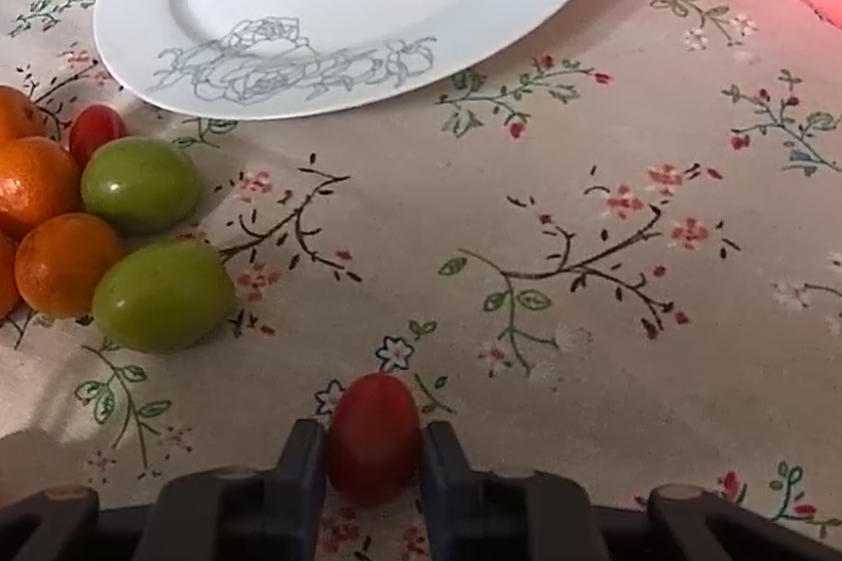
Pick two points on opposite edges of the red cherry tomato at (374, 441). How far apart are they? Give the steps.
Real span ≈ 2.6 cm
Edges: (370, 506), (380, 372)
Span in the image = √((380 - 370)² + (506 - 372)²) = 134 px
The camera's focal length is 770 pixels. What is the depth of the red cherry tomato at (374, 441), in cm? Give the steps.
Depth = focal length · real span / span in the image = 770 · 2.6 / 134 = 14.9 cm
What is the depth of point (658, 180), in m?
0.208
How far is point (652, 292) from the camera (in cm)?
18.7
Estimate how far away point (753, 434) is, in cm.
16.2
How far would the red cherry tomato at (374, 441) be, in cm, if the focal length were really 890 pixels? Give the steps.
Depth = focal length · real span / span in the image = 890 · 2.6 / 134 = 17.3 cm
